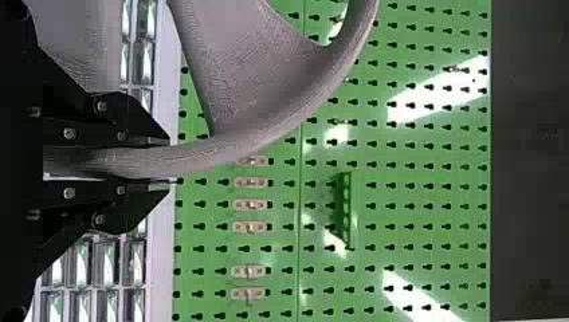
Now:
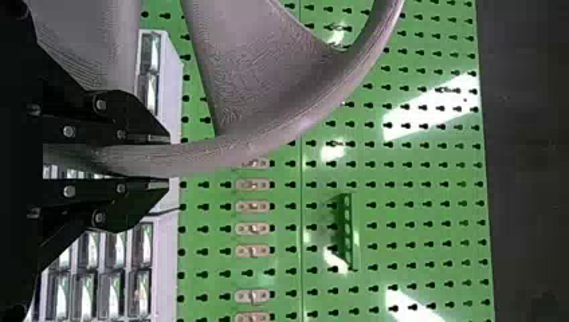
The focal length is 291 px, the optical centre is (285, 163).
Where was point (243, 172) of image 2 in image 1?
hidden
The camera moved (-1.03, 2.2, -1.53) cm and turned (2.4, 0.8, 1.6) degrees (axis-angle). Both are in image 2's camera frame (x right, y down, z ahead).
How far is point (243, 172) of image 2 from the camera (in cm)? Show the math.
Same point in image 1: hidden, so can't triangulate
Depth ≈ 64.3 cm
